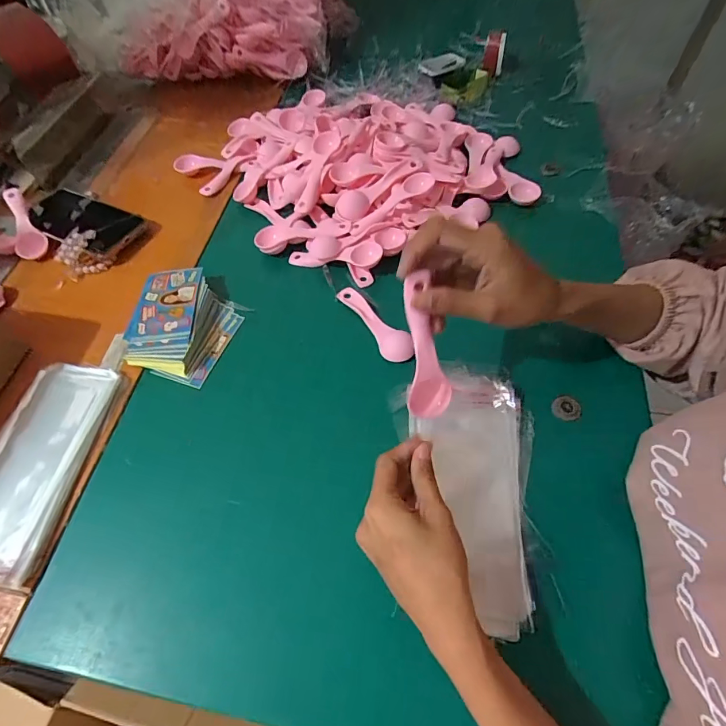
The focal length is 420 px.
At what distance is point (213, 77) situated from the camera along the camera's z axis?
26.82 inches

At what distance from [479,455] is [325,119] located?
0.470m

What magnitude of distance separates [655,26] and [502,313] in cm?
108.4

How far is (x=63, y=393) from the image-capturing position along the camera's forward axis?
0.403 meters

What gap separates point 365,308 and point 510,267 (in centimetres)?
18.9

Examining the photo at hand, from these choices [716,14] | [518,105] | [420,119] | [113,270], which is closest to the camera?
[113,270]

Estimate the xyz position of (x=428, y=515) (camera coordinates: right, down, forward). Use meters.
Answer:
(0.042, 0.097, 0.267)

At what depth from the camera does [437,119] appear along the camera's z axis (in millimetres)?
586

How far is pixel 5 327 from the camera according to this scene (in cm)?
41.2

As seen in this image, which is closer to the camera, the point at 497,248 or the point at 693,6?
the point at 497,248

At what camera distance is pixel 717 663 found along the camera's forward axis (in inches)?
8.68

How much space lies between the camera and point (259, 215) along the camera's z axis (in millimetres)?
529

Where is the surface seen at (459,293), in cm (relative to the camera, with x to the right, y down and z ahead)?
(6.4, -4.5, 27.5)

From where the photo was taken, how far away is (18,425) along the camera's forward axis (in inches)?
15.35

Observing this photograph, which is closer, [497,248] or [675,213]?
[497,248]

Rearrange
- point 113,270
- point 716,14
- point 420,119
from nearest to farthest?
point 113,270
point 420,119
point 716,14

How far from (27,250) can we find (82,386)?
0.230 m

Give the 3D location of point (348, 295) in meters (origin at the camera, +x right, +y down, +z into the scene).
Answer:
(-0.016, -0.073, 0.452)

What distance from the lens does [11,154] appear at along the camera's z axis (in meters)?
0.570

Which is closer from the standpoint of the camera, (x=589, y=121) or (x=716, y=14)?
(x=589, y=121)

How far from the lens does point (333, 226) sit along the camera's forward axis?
1.575 ft

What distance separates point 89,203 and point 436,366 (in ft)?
1.697

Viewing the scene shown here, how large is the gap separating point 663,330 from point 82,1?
1.056 meters
